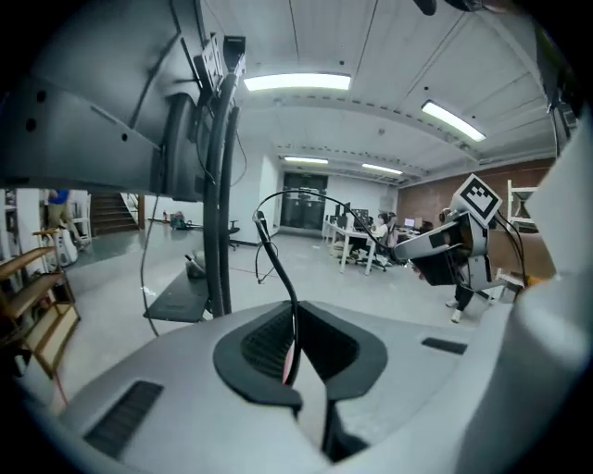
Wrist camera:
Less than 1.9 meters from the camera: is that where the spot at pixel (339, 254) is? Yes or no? No
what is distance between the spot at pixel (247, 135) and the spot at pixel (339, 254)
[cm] 375.7 centimeters
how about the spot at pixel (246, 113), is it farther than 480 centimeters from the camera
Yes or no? No
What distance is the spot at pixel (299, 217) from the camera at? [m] 5.251 meters
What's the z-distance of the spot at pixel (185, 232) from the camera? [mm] 3386 millimeters
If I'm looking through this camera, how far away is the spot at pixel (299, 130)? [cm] 273.9 centimeters
